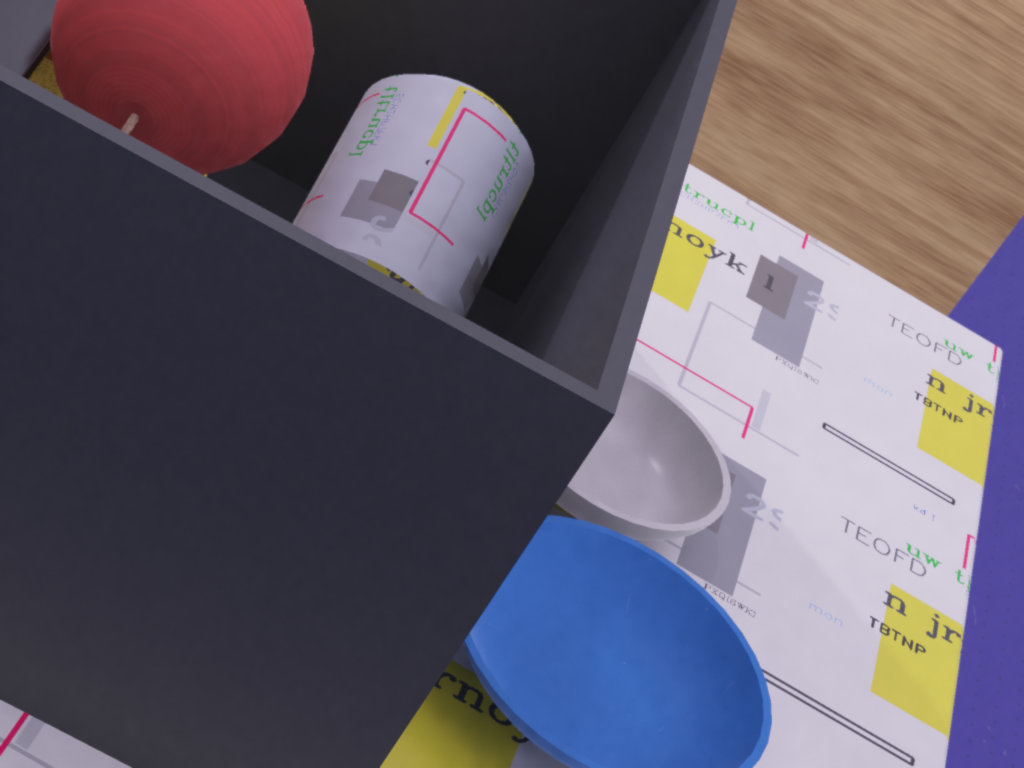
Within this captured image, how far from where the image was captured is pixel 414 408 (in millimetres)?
527

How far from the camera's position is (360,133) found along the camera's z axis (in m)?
0.714

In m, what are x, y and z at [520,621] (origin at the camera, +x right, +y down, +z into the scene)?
(0.003, 0.074, 0.716)

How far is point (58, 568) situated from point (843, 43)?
68.8 cm

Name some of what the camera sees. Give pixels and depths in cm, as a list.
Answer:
- bowl (618, 657): 72.6 cm

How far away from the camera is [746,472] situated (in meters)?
0.846

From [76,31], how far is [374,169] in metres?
0.106

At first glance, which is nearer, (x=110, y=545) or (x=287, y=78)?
(x=110, y=545)

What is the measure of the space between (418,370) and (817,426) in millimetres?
399

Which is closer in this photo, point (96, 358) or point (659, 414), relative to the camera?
point (96, 358)

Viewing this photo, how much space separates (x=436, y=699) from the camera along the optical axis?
678 mm

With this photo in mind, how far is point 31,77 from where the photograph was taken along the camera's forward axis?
2.243 feet

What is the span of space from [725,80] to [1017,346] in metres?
1.426

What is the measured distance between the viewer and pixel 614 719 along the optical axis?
70.2cm

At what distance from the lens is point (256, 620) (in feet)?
1.868

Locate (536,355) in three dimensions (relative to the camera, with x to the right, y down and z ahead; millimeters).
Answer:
(7, -9, 688)

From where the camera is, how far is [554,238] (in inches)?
32.87

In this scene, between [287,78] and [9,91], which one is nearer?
[9,91]
